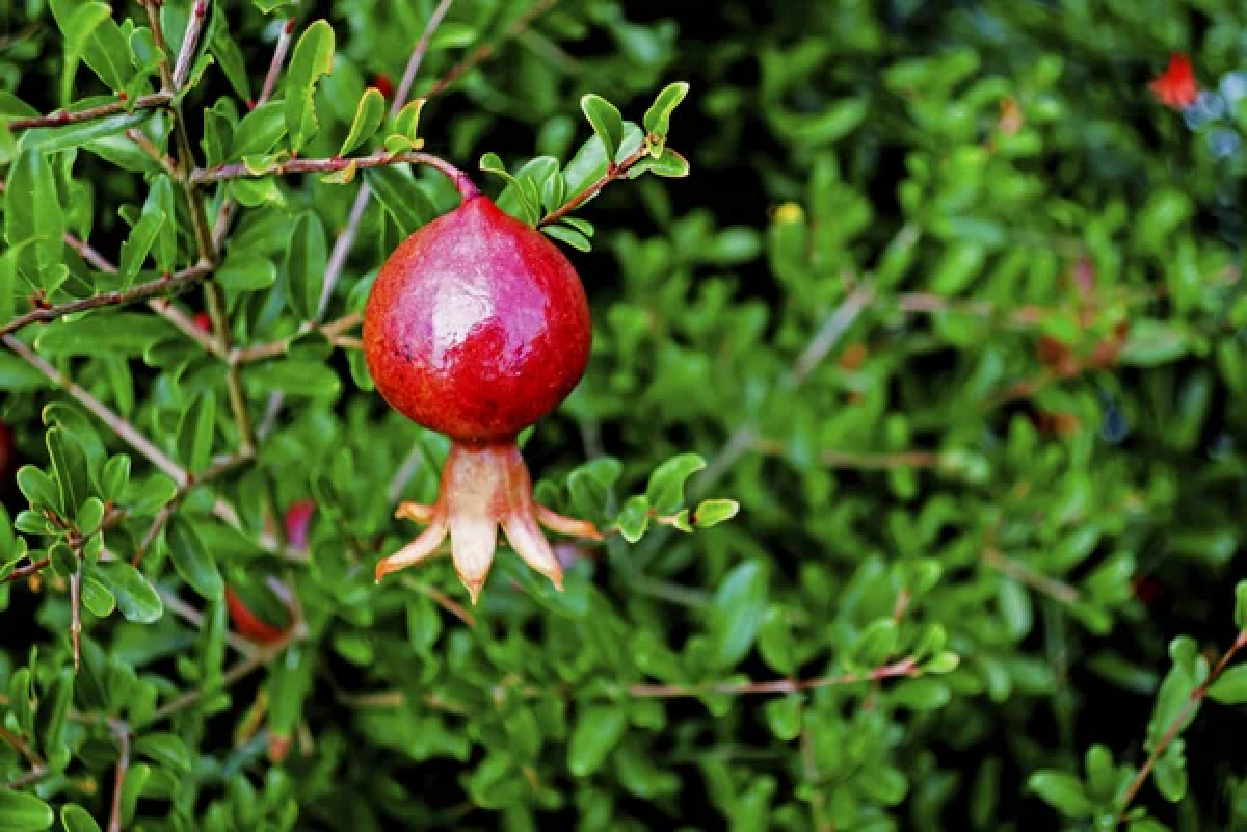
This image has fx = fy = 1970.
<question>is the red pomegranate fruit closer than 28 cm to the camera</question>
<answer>no</answer>
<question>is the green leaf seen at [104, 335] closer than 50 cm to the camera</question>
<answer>yes</answer>
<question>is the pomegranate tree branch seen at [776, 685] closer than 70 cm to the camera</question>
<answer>yes</answer>
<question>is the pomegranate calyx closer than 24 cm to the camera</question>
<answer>no</answer>
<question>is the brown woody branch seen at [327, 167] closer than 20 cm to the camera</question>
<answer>no</answer>
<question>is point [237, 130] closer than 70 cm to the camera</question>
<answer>yes</answer>
